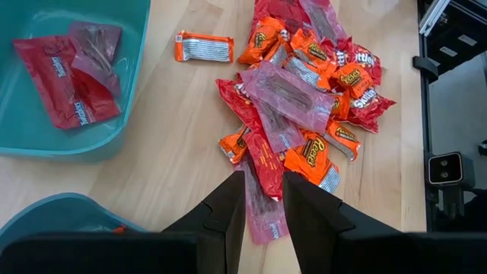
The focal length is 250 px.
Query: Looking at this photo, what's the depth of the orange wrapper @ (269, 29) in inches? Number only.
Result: 13.2
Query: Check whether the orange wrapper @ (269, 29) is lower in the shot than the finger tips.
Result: no
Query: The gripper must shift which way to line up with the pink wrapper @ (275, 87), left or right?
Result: right
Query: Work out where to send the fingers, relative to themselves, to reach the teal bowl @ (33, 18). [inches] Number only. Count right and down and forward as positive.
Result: (-9.6, -3.5, 7.9)
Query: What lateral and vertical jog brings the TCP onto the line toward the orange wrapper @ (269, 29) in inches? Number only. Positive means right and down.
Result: (0.9, -3.2)
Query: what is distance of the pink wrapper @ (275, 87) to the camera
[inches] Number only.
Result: 12.3
